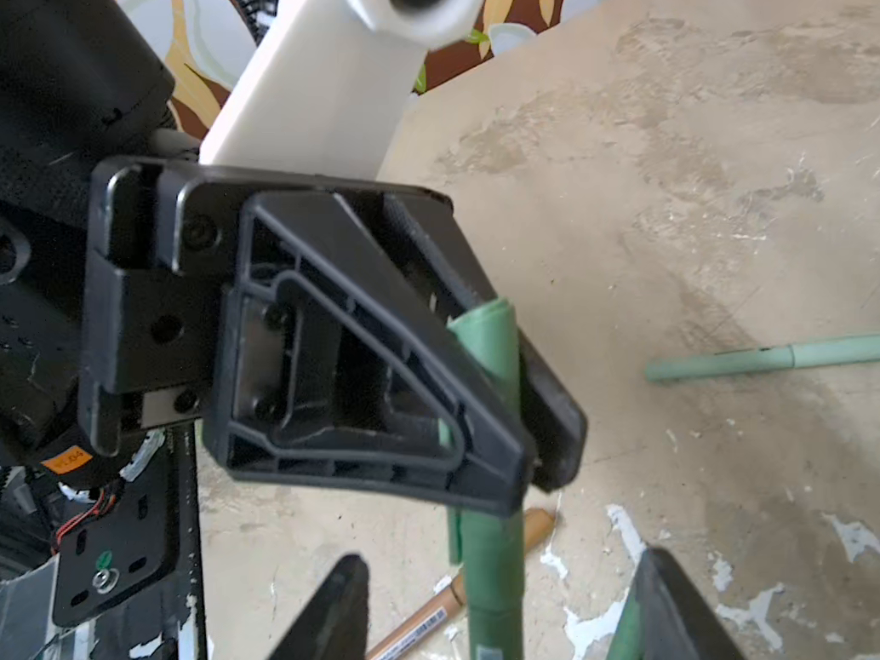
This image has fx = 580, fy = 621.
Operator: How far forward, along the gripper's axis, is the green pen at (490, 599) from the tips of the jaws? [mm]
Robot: 15
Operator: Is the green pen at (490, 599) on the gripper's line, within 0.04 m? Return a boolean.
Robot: true
